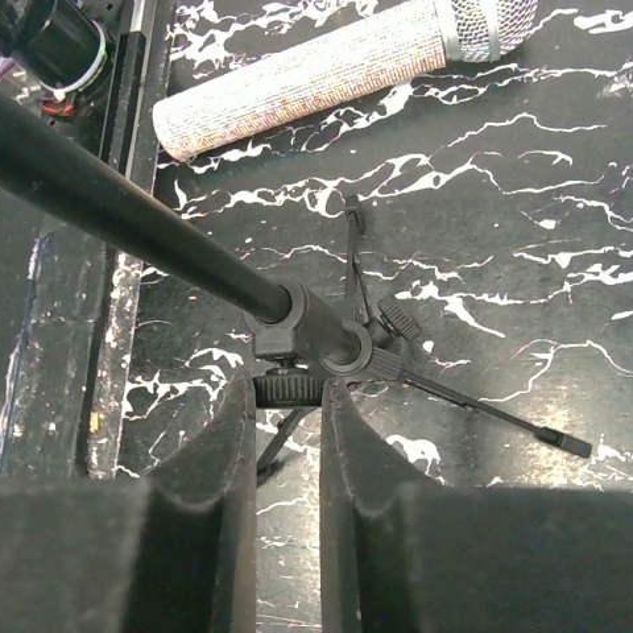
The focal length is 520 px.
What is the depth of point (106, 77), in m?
0.406
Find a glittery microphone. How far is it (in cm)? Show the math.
Location: (413, 38)
Endpoints: (335, 32), (355, 96)
Size in pixels = sqrt((355 - 335)^2 + (96 - 32)^2) = 67 px
True size ≈ 3.7 cm
Depth = focal length * true size / size in pixels = 520 * 3.7 / 67 = 28.7 cm
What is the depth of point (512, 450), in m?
0.258
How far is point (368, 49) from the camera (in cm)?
29.1
